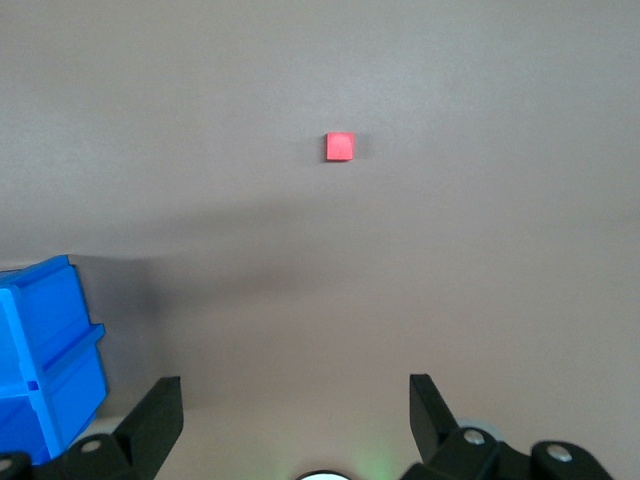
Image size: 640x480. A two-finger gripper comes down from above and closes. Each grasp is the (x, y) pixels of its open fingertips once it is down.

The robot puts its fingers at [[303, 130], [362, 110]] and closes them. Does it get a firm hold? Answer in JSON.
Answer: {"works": false, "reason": "misses"}

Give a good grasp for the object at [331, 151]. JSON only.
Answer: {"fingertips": [[319, 147], [358, 147]]}

